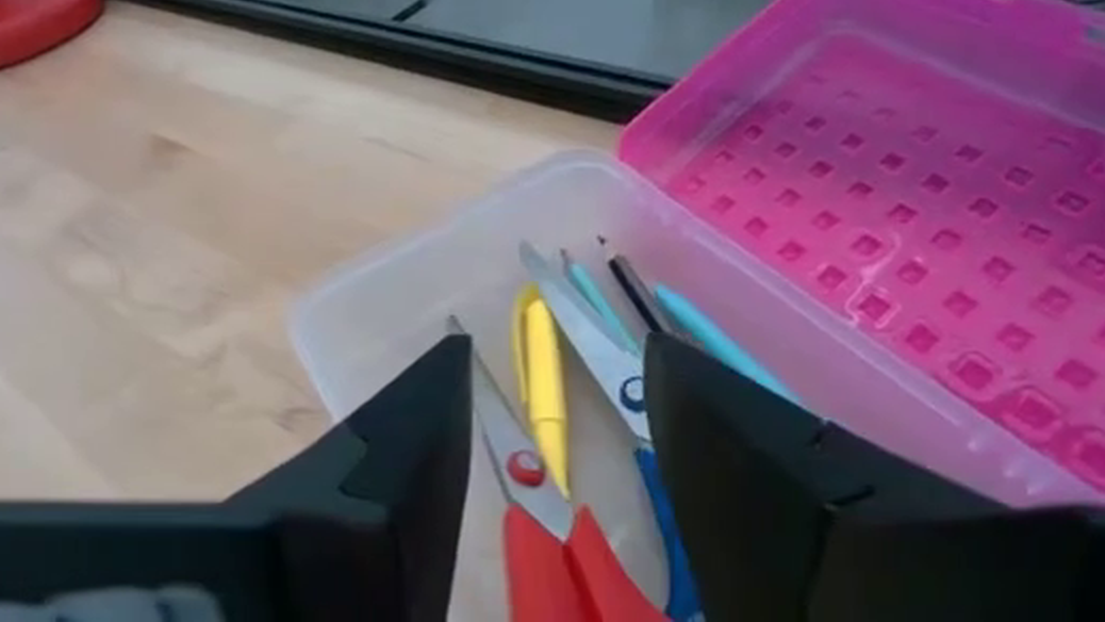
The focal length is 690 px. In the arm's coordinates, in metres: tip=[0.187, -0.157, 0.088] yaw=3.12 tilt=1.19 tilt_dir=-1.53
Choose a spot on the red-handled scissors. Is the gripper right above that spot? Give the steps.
Red-handled scissors: at (569, 586)
Spot straight below the gripper: (593, 569)
Gap right in the image ≈ -0.006 m
Gap up in the image ≈ -0.003 m
Image right, in the arm's axes = (cos(yaw), sin(yaw)) = (cos(3.12), sin(3.12)) = (-1.000, 0.022)
Image up, in the arm's axes = (-sin(yaw), cos(yaw)) = (-0.022, -1.000)
Move = gap right × image right + gap up × image up = -0.006 × (-1.000, 0.022) + (-0.003) × (-0.022, -1.000) = (0.006, 0.003) m
Goal = tip + move = (0.187, -0.157) + (0.006, 0.003) = (0.193, -0.154) m
Distance to move = √(0.006² + 0.003²) = 0.007 m
Lined up (within 0.02 m)? 0.007 < 0.02, so yes
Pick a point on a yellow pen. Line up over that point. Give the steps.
Yellow pen: at (537, 356)
Spot straight below the gripper: (593, 569)
Gap right in the image ≈ -0.011 m
Gap up in the image ≈ 0.071 m
Image right, in the arm's axes = (cos(yaw), sin(yaw)) = (cos(3.12), sin(3.12)) = (-1.000, 0.022)
Image up, in the arm's axes = (-sin(yaw), cos(yaw)) = (-0.022, -1.000)
Move = gap right × image right + gap up × image up = -0.011 × (-1.000, 0.022) + 0.071 × (-0.022, -1.000) = (0.009, -0.071) m
Goal = tip + move = (0.187, -0.157) + (0.009, -0.071) = (0.196, -0.228) m
Distance to move = √(0.009² + (-0.071)²) = 0.072 m
Already lined up (within 0.02 m)? 0.072 ≥ 0.02, so no
